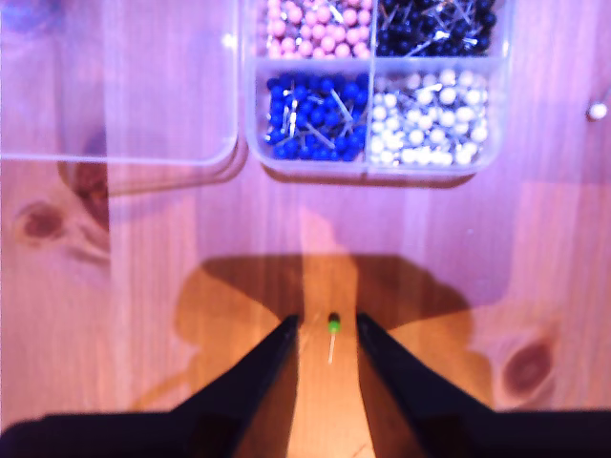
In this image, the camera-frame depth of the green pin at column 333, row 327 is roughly 5.2 in.
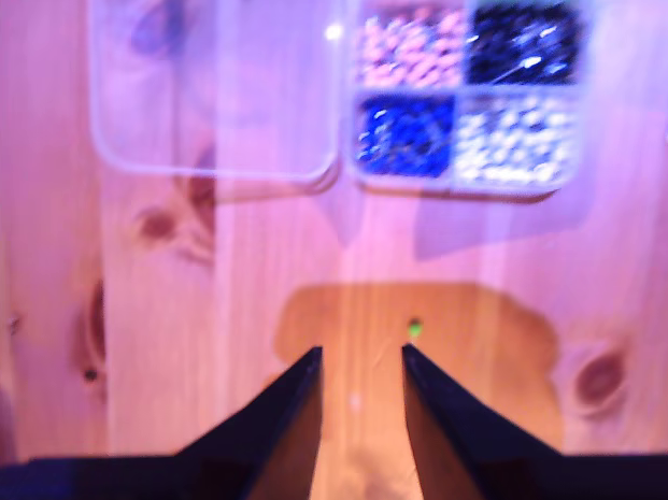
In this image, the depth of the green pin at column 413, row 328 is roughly 6.4 in.
